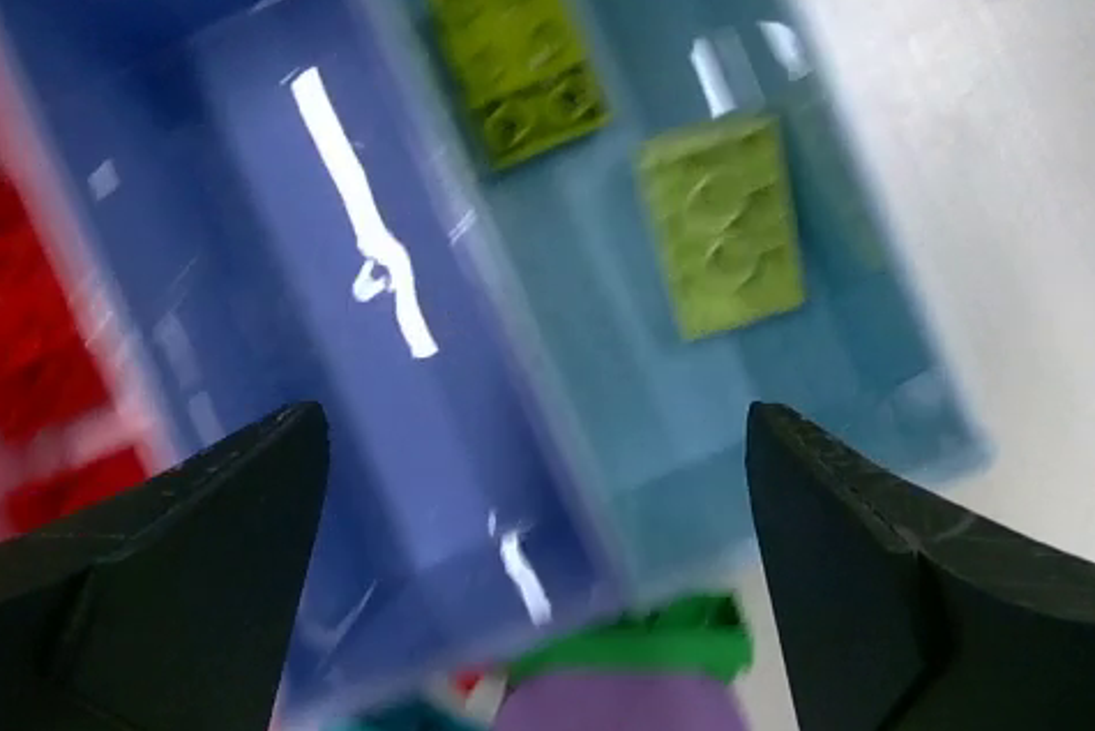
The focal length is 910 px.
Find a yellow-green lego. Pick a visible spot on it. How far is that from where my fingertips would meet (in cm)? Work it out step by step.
Where the fingertips would meet: at (528, 422), depth: about 14.9 cm
Yellow-green lego: at (713, 178), depth: about 21.6 cm
Ahead = object depth - fingertip depth = 21.6 - 14.9 = 6.7 cm
Right of the fingertips: about 4.1 cm
Down from the fingertips: about -5.1 cm
Straight-line distance = sqrt(ahead^2 + right^2 + down^2) = sqrt(6.7^2 + 4.1^2 + (-5.1)^2) = 9.4 cm
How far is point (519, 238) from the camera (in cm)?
24.0
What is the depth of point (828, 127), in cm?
18.1
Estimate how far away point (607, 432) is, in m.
0.24
